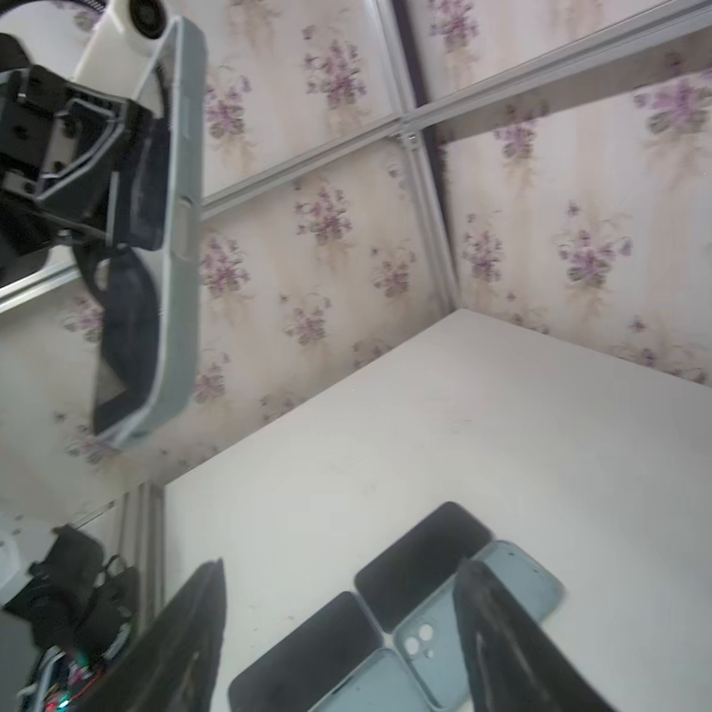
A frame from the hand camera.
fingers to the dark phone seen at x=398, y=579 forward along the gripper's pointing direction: 0.21 meters
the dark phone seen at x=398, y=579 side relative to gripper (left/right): Right
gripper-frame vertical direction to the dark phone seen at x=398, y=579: Down
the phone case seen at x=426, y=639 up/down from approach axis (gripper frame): Down: 0.30 meters
